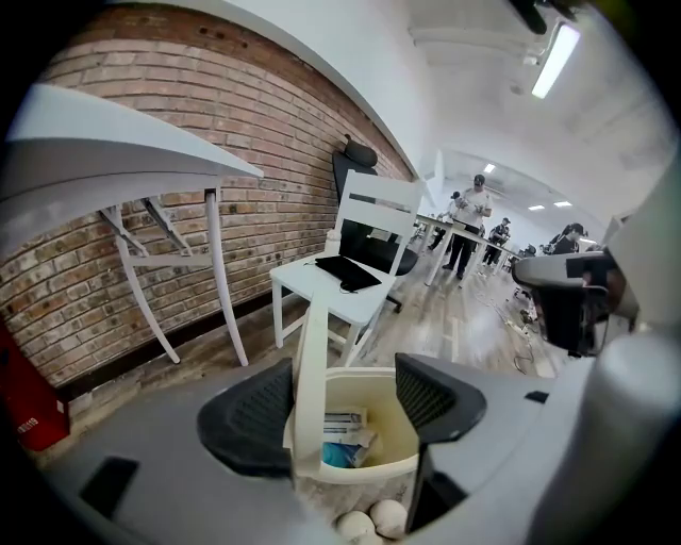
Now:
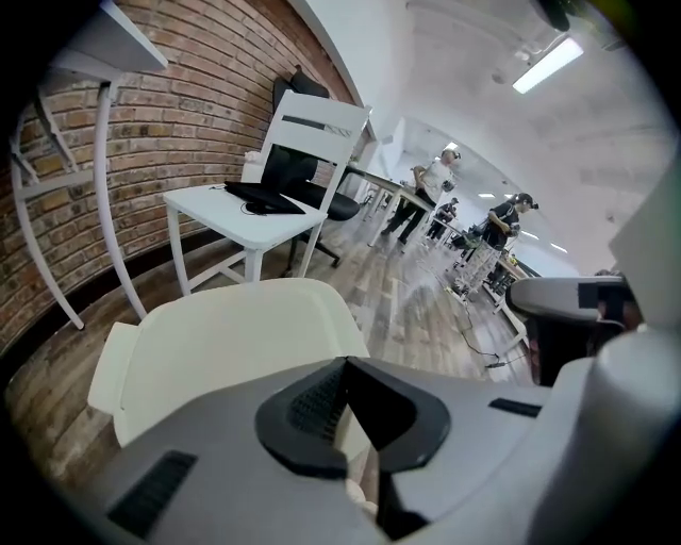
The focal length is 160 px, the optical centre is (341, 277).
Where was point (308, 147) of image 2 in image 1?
[375, 222]
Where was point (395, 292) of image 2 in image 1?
[455, 333]
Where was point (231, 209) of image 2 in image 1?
[331, 288]
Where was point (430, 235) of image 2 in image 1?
[486, 261]
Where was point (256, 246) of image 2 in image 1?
[359, 324]
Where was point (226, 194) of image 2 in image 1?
[318, 270]
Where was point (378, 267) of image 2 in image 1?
[437, 308]
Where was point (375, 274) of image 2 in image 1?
[435, 315]
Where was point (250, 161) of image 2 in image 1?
[331, 239]
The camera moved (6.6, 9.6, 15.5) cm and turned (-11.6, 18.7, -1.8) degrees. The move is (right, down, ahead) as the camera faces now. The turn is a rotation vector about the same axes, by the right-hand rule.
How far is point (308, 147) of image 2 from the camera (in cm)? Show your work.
Match in image 1: (375, 222)
Lens distortion: too large to triangulate
Estimated depth ≈ 48.7 cm
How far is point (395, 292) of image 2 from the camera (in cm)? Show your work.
Match in image 1: (455, 333)
Lens distortion: too large to triangulate
Estimated depth ≈ 121.2 cm
